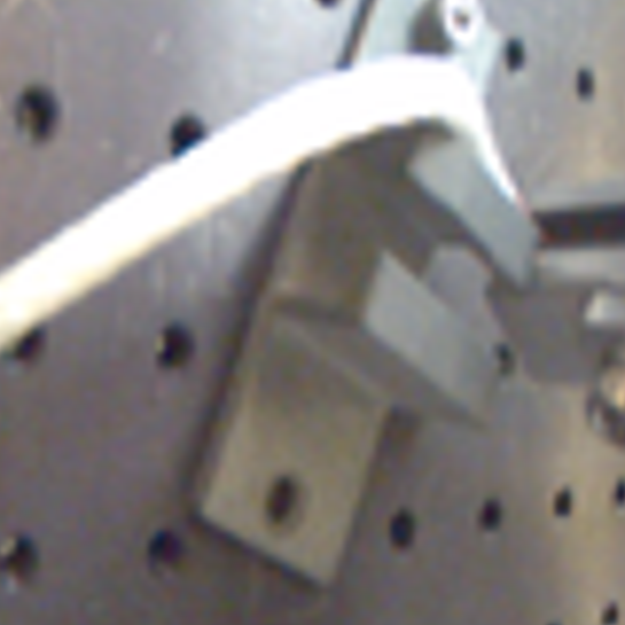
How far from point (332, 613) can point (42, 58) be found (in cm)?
8.8

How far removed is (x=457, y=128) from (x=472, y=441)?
60mm

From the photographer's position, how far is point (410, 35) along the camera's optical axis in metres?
0.148

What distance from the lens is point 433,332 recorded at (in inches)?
4.72

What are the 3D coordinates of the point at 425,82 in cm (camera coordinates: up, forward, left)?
(2.4, 11.3, -1.6)

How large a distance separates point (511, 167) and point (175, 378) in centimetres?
8.0

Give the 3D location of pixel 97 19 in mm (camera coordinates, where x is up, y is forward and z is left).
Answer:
(33, 117, 32)

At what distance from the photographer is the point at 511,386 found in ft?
0.559

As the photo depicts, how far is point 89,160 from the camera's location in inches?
4.63

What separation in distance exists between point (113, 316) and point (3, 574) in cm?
3.4

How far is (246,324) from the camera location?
0.134m

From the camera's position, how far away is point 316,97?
0.343ft

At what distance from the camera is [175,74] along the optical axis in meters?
0.125

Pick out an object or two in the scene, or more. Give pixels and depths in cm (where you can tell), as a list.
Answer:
- cable (160,222)
- fixture (355,363): 13.1 cm

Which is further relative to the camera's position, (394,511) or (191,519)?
(394,511)

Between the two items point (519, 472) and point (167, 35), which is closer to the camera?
point (167, 35)

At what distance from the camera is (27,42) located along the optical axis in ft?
0.364

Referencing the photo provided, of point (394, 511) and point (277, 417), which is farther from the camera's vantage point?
point (394, 511)
